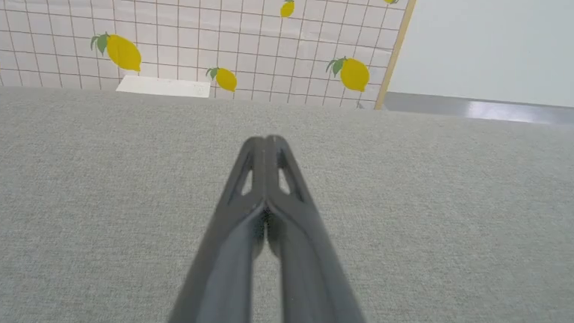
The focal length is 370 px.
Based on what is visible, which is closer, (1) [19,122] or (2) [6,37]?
(1) [19,122]

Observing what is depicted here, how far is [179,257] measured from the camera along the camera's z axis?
23.3 cm

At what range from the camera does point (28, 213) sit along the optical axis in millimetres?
239

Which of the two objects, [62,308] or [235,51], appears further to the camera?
[235,51]

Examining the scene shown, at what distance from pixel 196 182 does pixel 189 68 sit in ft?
2.198

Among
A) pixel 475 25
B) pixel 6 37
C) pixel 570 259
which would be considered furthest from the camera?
pixel 475 25

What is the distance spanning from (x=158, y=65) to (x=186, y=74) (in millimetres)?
72

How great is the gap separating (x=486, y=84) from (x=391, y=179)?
1.094 metres

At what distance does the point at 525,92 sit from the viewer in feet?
4.196

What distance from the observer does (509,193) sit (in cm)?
35.1

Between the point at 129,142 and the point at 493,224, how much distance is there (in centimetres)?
31.5

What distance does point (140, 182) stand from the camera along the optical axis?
280mm

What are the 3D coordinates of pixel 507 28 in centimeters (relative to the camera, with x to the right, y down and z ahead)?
(66.4, -40.5, 111.9)

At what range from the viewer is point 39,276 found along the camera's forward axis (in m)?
0.207

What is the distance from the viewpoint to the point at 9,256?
0.212 m

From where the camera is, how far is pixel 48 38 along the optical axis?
2.598 feet

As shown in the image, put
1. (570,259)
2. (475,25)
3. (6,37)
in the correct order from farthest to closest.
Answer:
(475,25), (6,37), (570,259)

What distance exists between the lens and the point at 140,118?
35.8cm

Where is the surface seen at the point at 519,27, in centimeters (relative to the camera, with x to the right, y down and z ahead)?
(70.6, -40.9, 112.5)

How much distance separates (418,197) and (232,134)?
177 millimetres

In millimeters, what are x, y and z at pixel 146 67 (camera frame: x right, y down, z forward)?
(-353, -237, 871)

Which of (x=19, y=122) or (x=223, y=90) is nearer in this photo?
(x=19, y=122)

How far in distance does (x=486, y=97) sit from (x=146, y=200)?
129.0 centimetres
